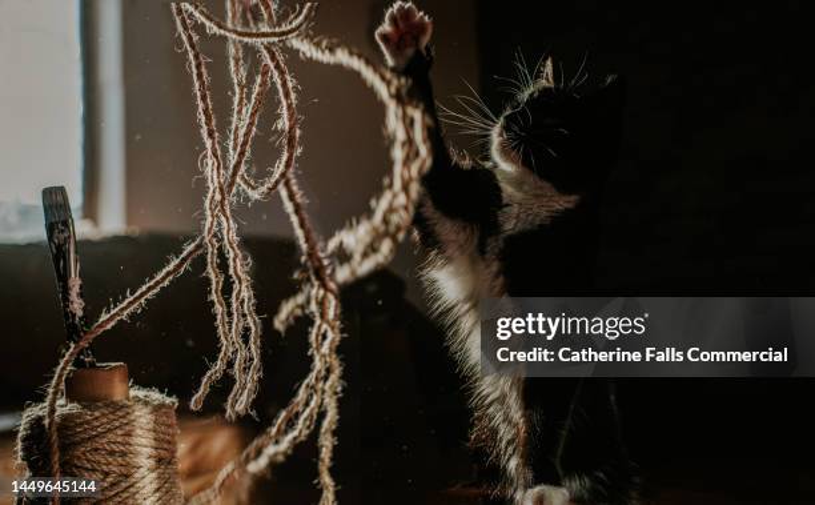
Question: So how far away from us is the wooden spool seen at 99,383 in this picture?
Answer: 0.655 meters

